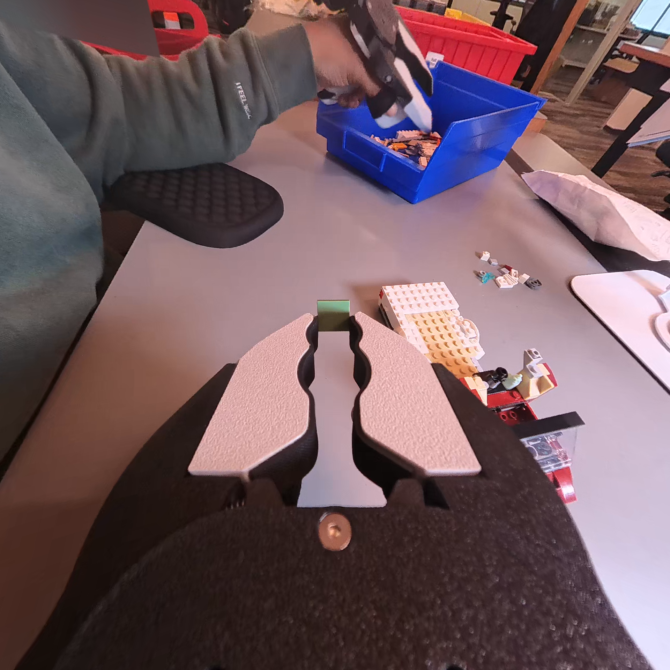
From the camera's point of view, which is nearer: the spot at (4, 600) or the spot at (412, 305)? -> The spot at (4, 600).
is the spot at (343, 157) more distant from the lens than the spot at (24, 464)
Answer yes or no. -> Yes.
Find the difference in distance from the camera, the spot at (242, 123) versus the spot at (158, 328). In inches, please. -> 3.8 in.
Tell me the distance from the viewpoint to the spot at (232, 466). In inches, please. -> 2.5 in.
